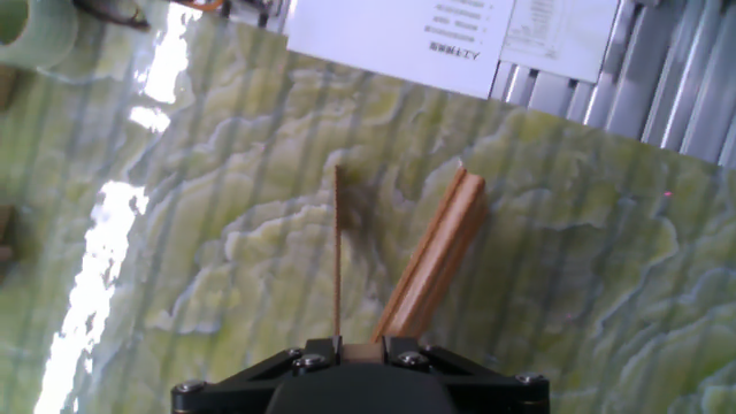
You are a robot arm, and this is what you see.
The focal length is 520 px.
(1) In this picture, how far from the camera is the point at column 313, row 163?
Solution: 538 mm
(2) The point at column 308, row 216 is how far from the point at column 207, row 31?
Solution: 217 mm
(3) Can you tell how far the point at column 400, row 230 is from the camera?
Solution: 536 mm
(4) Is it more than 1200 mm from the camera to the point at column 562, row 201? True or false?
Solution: False
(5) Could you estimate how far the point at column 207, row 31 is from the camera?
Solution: 537 mm
